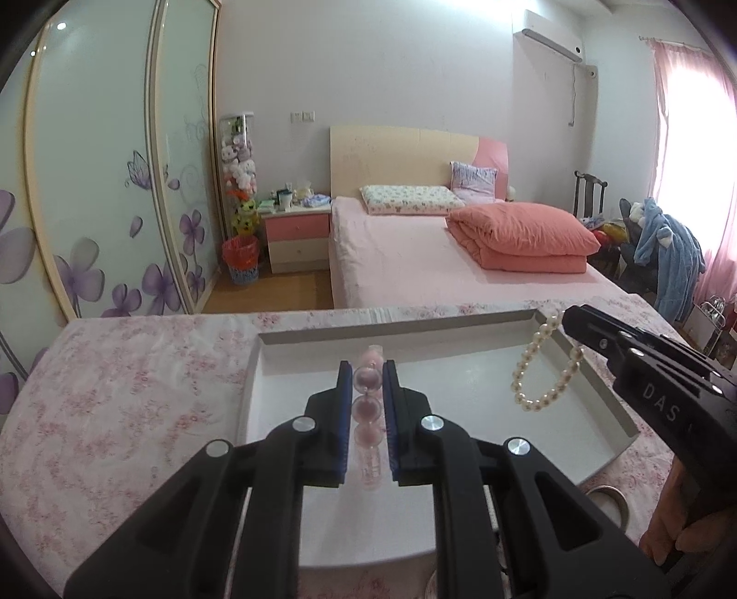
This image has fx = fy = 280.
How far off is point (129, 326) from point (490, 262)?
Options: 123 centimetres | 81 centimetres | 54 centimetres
123 centimetres

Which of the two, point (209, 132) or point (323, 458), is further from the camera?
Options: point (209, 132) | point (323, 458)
point (209, 132)

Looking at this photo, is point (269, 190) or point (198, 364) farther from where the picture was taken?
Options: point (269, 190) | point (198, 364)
point (269, 190)

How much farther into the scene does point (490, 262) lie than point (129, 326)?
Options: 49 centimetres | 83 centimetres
83 centimetres

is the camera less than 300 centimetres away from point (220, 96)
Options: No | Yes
Yes

